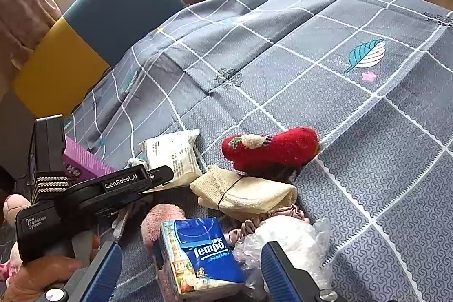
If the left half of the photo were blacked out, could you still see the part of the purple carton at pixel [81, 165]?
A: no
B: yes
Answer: A
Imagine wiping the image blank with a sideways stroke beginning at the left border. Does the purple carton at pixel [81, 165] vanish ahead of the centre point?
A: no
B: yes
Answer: B
